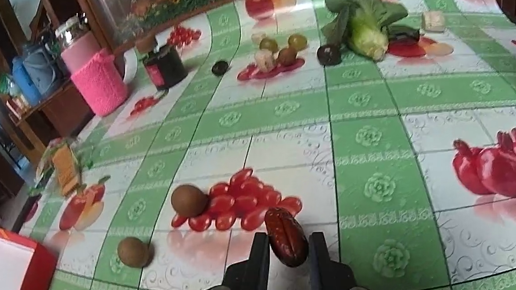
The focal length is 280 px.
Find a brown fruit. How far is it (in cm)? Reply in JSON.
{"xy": [188, 201], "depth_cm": 17.8}
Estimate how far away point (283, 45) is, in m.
0.37
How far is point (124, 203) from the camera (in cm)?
22.4
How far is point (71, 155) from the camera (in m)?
0.30
